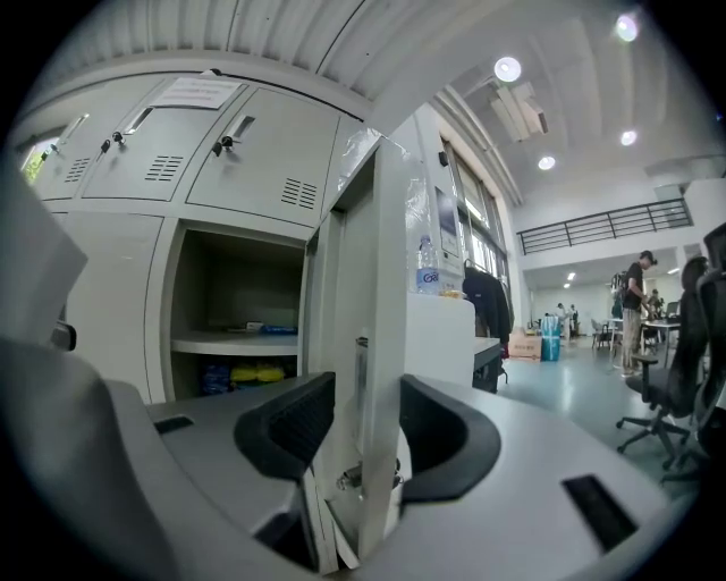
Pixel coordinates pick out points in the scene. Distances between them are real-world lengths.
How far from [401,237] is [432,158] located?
7.092 ft

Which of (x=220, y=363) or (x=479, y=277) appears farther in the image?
(x=479, y=277)

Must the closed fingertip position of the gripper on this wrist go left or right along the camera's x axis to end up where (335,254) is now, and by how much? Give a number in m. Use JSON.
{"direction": "left", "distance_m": 0.024}

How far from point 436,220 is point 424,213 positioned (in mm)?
840

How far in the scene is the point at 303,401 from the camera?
0.07 m

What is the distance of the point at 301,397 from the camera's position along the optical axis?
0.07 m

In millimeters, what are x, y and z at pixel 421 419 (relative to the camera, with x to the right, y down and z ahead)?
(27, 63, 71)

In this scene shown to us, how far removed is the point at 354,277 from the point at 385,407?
0.326 ft

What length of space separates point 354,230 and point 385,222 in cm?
5.2

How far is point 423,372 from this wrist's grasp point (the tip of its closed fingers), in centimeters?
36.0

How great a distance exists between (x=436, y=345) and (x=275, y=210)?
19.23 inches

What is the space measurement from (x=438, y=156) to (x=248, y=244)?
2.30 m

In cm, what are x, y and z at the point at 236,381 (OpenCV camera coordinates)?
(-40.5, 28.4, 42.1)

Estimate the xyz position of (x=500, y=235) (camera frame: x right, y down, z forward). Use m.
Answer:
(3.632, -1.497, 3.819)

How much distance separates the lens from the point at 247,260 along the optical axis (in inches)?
19.57

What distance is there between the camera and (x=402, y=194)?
0.11 metres

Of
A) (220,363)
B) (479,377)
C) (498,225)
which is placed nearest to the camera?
(220,363)

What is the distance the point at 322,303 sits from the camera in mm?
161

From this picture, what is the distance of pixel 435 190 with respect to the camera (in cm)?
144.2

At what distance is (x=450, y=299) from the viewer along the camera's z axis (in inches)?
18.88

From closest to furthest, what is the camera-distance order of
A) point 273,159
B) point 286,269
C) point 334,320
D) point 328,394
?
point 328,394, point 334,320, point 273,159, point 286,269

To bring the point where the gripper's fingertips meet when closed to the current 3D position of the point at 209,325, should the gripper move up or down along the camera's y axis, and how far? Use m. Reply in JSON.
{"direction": "down", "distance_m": 0.065}

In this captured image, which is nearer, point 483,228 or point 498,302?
point 498,302

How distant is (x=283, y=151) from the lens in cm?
29.4

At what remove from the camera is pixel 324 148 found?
352 mm

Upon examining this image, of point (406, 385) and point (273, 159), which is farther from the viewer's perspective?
point (273, 159)

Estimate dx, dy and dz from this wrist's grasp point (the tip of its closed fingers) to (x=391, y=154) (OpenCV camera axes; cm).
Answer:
(2.6, -15.7, 0.3)
